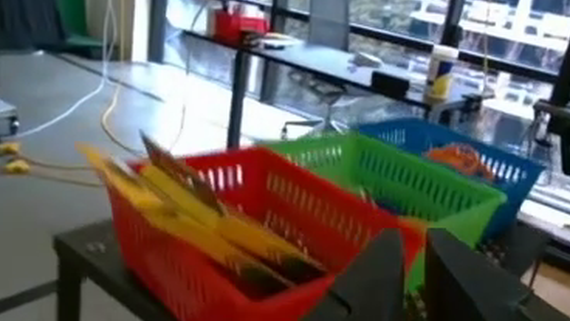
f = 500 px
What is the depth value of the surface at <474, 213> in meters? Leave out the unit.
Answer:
0.3
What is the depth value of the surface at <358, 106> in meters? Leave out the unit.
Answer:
3.9
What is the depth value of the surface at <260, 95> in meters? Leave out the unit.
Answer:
4.3
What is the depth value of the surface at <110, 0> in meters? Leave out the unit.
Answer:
5.0
